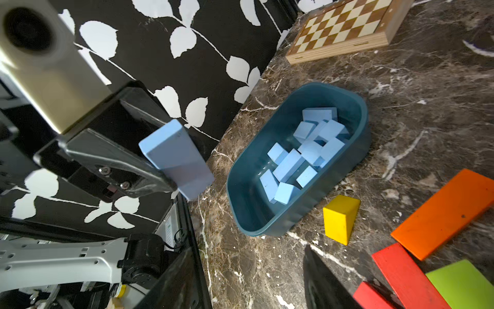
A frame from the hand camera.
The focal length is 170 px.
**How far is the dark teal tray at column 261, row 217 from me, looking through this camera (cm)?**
33 centimeters

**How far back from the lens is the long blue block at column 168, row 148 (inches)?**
4 inches

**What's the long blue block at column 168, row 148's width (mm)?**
27 millimeters

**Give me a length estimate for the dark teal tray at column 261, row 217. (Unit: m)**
0.25 meters

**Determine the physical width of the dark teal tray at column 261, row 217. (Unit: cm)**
16 centimeters

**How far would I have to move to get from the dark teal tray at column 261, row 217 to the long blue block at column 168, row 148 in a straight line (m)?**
0.25 meters

